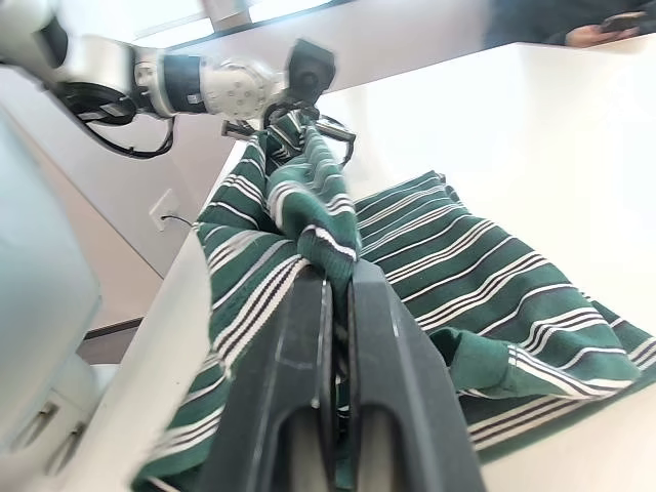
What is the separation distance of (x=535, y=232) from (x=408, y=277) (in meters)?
0.104

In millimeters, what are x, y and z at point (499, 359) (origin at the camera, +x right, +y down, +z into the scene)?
(64, 39, 120)

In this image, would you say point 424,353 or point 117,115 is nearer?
point 424,353

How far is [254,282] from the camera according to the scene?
10.8cm

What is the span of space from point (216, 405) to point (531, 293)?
0.595 feet

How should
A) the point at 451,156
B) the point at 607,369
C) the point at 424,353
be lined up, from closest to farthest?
1. the point at 424,353
2. the point at 607,369
3. the point at 451,156

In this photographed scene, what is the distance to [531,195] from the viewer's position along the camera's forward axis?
26.3cm

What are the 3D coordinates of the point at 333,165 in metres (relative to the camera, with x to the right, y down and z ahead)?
(0.001, -0.038, 0.128)

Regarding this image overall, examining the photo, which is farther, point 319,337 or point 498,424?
point 498,424

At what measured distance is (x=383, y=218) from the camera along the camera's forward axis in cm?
27.4

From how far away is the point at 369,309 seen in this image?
0.224 ft

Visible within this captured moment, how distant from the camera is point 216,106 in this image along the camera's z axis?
1.205 ft

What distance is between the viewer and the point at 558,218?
0.763ft

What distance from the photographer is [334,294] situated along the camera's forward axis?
0.255ft

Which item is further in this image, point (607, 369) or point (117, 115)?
point (117, 115)

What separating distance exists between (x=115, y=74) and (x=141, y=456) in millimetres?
350

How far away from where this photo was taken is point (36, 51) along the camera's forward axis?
264mm

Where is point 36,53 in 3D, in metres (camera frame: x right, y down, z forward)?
(-0.261, -0.180, 0.266)

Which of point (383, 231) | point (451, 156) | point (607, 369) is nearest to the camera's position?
point (607, 369)

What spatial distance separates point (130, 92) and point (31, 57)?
0.082 meters

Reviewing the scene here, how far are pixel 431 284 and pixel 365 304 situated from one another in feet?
0.455

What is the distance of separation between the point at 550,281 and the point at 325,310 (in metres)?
0.152

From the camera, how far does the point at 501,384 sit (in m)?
0.122
